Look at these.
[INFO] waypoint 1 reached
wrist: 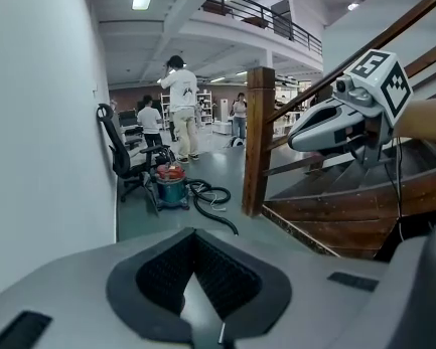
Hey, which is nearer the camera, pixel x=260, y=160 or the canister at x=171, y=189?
pixel x=260, y=160

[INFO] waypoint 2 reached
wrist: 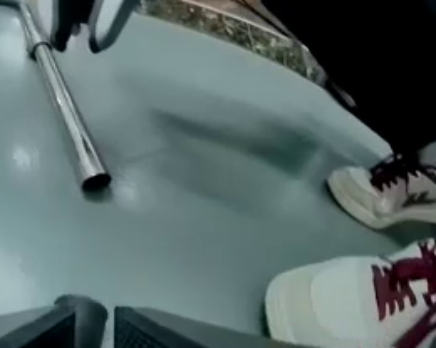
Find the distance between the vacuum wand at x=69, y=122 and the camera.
0.9 feet

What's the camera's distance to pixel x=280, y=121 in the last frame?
2.0 feet

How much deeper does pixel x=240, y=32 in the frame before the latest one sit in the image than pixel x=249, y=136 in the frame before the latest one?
4.2 feet

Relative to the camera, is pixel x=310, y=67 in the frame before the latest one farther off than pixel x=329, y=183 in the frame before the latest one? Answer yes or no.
yes

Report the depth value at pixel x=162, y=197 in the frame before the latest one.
5.2 feet

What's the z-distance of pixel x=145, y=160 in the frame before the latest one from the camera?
5.2 feet

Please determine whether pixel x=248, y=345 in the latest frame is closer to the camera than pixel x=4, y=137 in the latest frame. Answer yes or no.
yes

